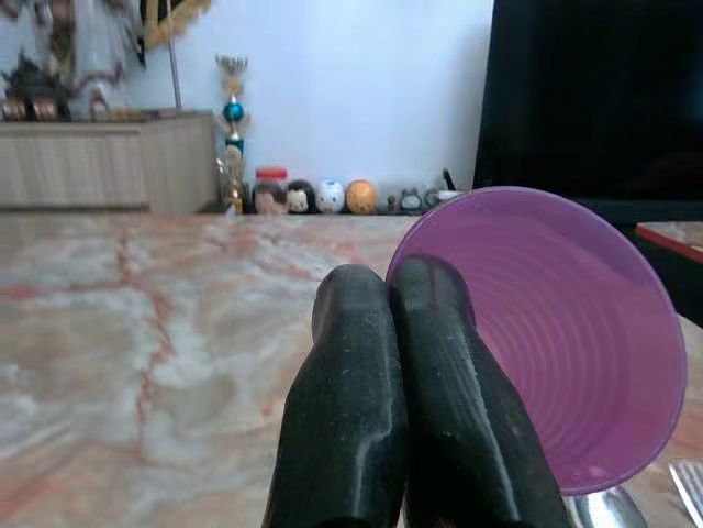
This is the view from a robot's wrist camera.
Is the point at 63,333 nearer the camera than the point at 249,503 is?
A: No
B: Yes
A

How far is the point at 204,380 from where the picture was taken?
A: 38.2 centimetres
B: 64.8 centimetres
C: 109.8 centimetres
A

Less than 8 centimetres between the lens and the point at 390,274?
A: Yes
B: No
B

